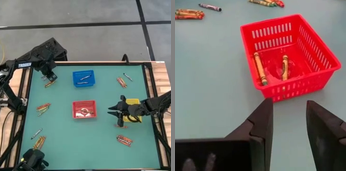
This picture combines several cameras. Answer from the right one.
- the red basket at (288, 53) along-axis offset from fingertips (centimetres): 22
